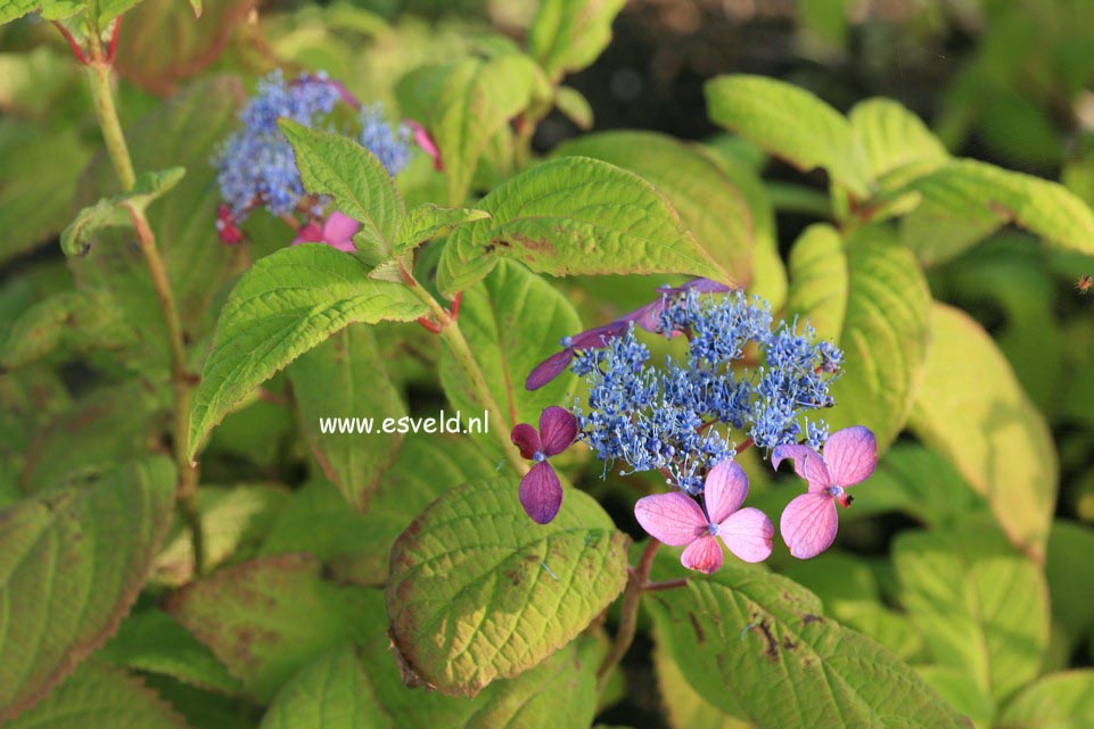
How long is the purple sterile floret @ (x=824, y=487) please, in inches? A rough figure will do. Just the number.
1
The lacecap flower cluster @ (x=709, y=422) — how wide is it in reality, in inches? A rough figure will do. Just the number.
3
